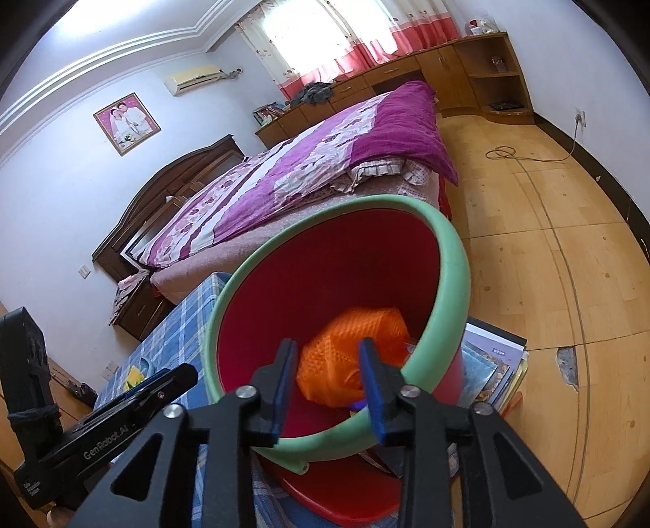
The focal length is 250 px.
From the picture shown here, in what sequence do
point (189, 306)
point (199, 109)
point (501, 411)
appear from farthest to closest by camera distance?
point (199, 109)
point (189, 306)
point (501, 411)

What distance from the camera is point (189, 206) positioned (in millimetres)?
1899

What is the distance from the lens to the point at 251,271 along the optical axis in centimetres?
28.5

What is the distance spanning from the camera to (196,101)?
216.3 cm

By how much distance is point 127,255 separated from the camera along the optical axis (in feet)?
5.12

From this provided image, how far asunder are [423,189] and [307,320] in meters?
0.37

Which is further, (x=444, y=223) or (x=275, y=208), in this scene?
(x=275, y=208)

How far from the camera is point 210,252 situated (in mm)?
986

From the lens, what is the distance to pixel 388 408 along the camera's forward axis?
70 mm

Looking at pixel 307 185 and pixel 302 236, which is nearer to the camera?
pixel 302 236

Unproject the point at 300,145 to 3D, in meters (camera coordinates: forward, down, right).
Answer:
(1.369, -0.843, -0.158)

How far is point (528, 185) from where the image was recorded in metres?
0.85

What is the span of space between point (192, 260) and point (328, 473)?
1.16 metres

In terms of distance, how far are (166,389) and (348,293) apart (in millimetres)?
254

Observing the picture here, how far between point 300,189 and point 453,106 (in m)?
2.34

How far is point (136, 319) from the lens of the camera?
142.0 centimetres

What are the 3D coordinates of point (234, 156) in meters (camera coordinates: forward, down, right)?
(2.565, -1.496, -1.095)
